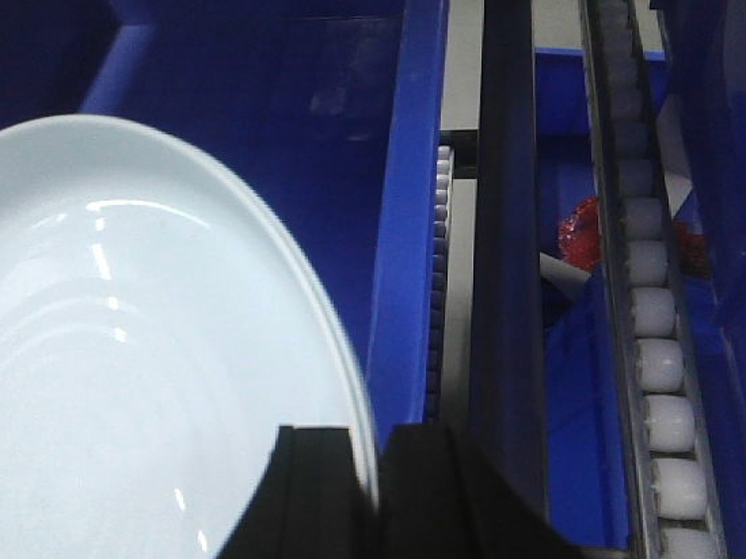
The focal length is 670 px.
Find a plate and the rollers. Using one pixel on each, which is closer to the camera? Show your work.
Plate: pixel (110, 383), depth ≈ 17.0 cm
Rollers: pixel (661, 383), depth ≈ 39.0 cm
Depths: 17.0 < 39.0
Closer: plate
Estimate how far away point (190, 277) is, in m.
0.164
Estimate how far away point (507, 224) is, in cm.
41.6
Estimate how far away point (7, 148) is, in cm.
16.7
